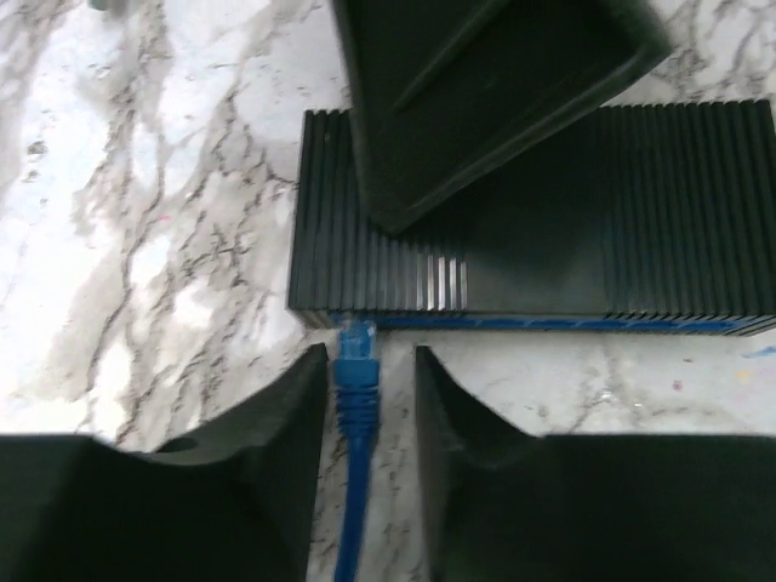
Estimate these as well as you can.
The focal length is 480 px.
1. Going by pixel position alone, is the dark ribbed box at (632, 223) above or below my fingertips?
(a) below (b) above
(b) above
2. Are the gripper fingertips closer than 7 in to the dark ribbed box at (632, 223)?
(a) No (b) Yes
(b) Yes
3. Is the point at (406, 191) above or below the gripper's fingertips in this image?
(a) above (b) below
(a) above
